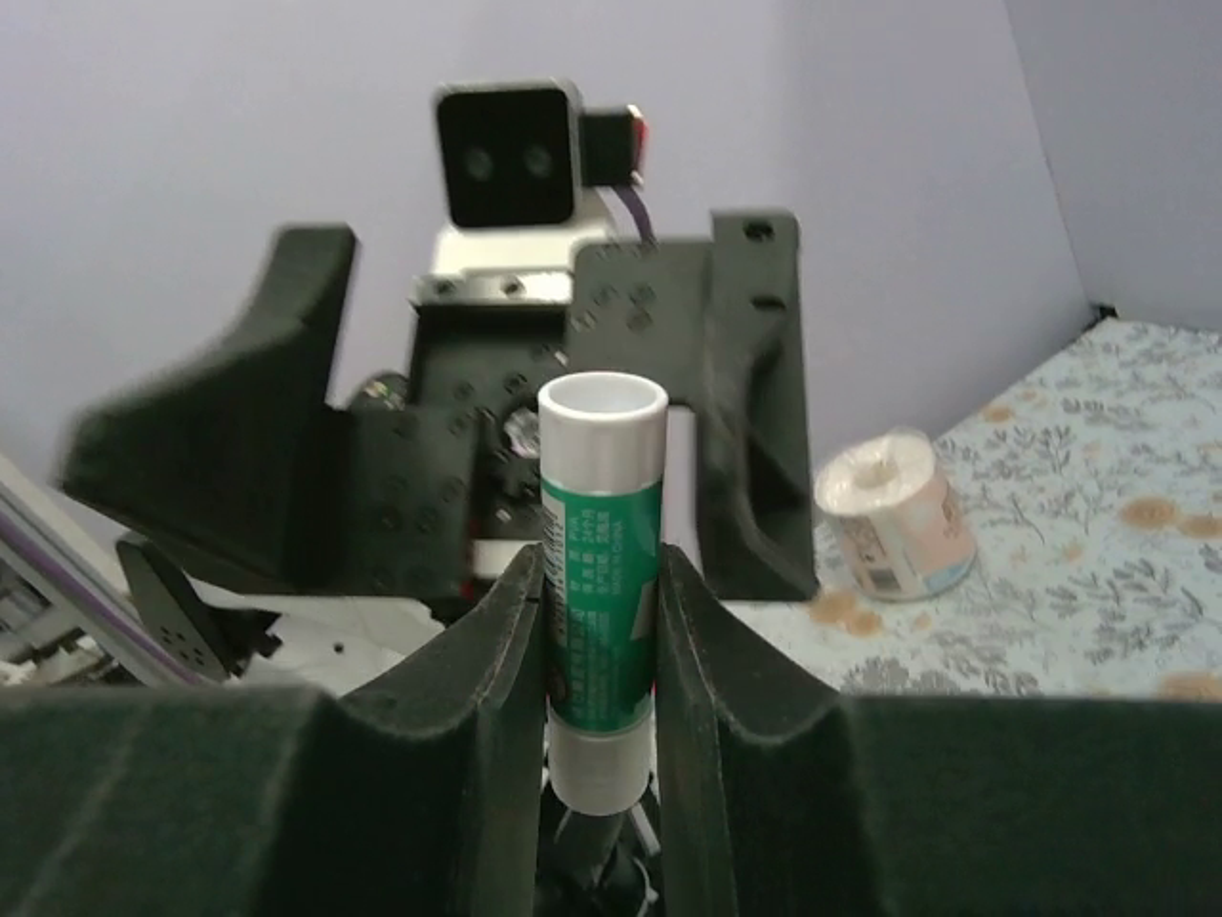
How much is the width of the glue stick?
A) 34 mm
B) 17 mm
B)
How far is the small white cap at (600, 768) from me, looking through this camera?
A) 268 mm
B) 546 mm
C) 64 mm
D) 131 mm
D)
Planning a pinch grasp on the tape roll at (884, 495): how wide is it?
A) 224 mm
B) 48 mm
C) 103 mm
C)
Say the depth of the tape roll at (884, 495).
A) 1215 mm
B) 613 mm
B)
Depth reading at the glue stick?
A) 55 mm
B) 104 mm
B)
